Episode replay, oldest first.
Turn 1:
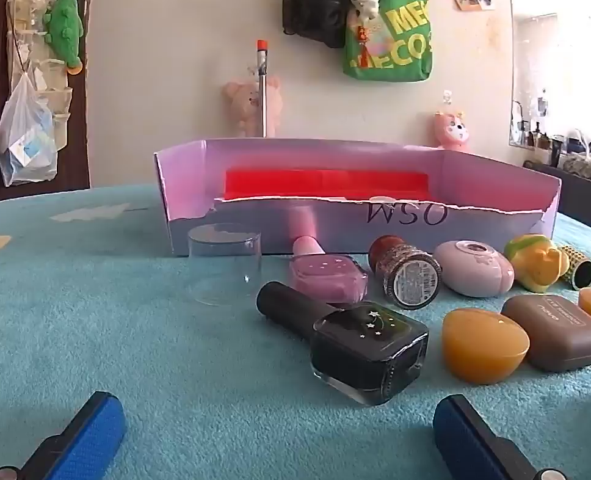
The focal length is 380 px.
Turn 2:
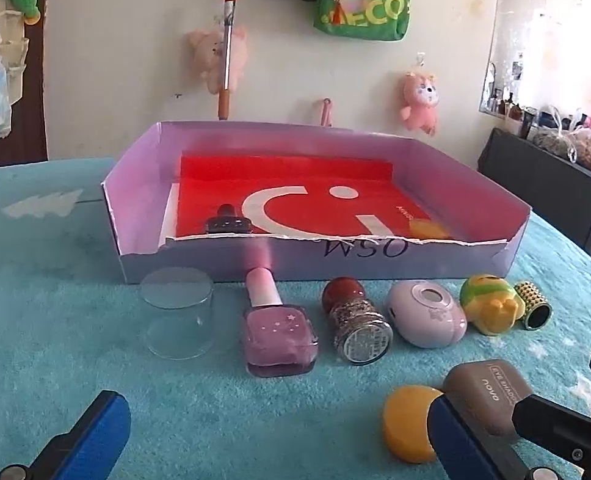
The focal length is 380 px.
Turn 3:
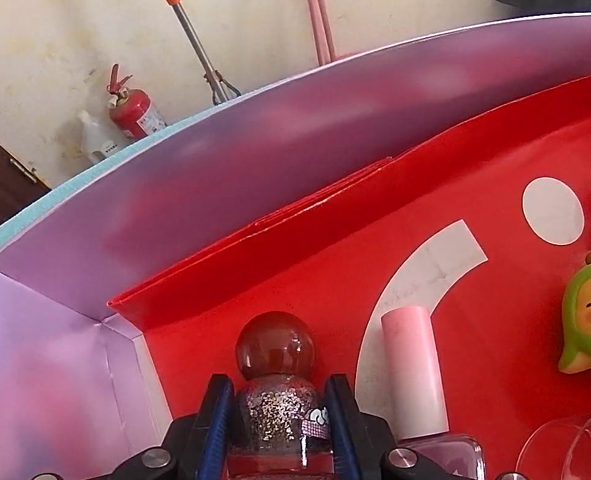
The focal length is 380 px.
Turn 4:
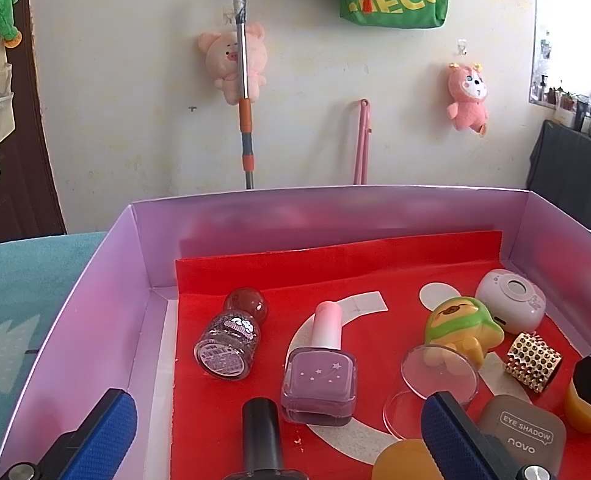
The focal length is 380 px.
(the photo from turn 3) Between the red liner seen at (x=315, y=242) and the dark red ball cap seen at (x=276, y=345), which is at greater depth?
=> the red liner
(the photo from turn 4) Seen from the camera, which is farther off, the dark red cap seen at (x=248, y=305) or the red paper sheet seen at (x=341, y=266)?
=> the red paper sheet
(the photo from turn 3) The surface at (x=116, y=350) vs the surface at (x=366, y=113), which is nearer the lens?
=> the surface at (x=366, y=113)
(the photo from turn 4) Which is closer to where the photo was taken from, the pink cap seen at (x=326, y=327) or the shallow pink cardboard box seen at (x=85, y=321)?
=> the shallow pink cardboard box
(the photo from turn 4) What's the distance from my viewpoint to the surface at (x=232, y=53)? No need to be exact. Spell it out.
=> ninety-five centimetres
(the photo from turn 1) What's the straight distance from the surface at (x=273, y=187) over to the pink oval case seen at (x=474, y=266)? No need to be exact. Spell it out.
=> twenty-eight centimetres
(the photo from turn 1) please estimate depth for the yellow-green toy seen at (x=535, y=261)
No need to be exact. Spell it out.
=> twenty centimetres
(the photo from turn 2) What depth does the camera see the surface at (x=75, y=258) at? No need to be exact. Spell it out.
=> twenty-five centimetres
